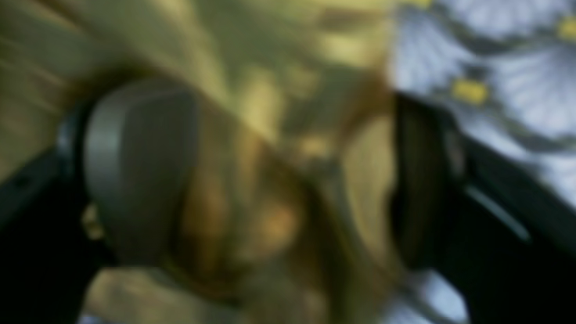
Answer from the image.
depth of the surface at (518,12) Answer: 10 centimeters
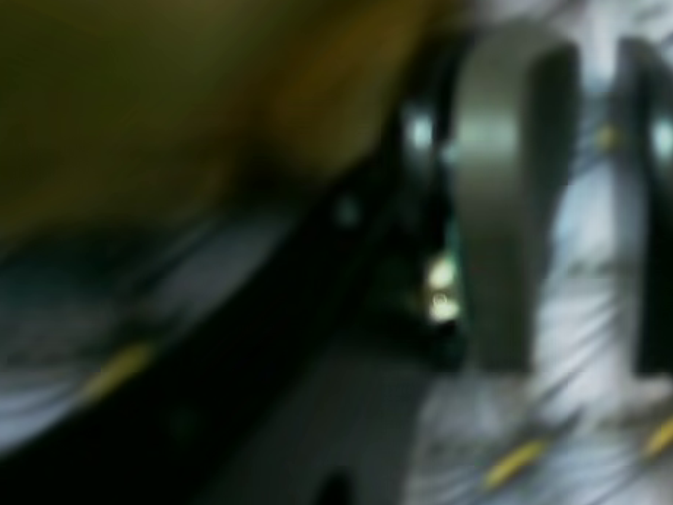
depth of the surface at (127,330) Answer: 13 centimeters
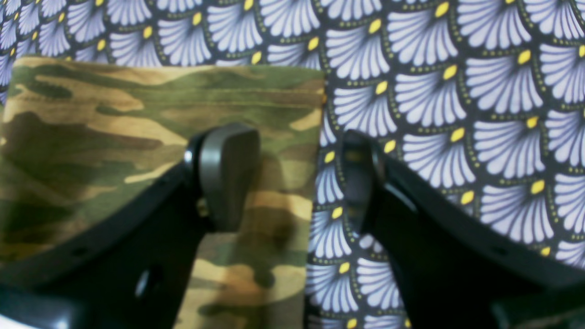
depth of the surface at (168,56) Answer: 13 centimeters
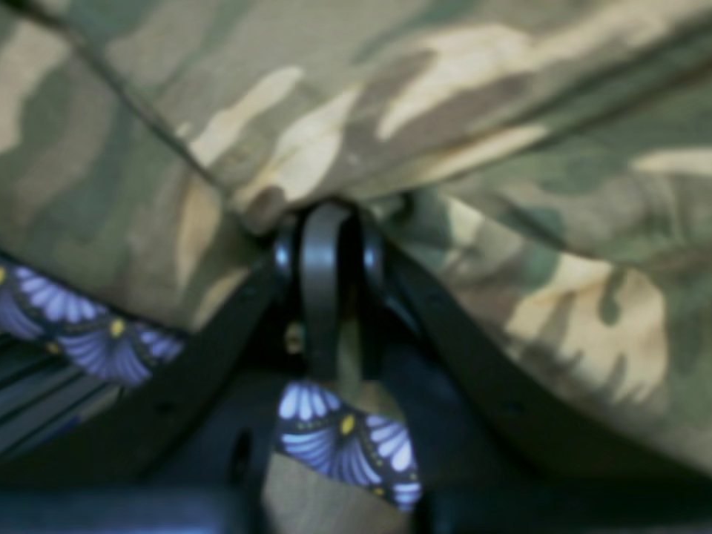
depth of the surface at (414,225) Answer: 10 centimeters
